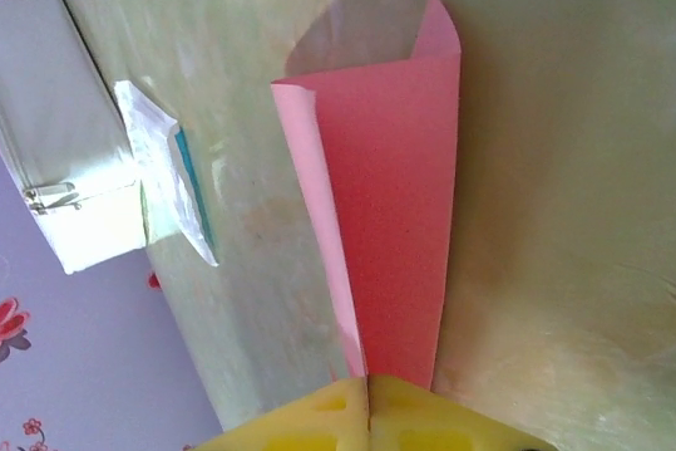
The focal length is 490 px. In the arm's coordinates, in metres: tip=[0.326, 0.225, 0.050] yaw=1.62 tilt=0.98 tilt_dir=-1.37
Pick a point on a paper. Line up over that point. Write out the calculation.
Paper: at (370, 131)
Where the gripper would land: (502, 316)
Offset right in the image ~ -0.023 m
Offset up in the image ~ 0.043 m
Image right, in the arm's axes = (cos(yaw), sin(yaw)) = (cos(1.62), sin(1.62)) = (-0.049, 0.999)
Image up, in the arm's axes = (-sin(yaw), cos(yaw)) = (-0.999, -0.049)
Move = offset right * image right + offset up * image up = -0.023 * (-0.049, 0.999) + 0.043 * (-0.999, -0.049) = (-0.042, -0.025) m
Target = tip + move = (0.326, 0.225) + (-0.042, -0.025) = (0.284, 0.200) m
Distance to move = sqrt((-0.042)**2 + (-0.025)**2) = 0.049 m
Lined up already (within 0.02 m)? 0.049 >= 0.02, so no
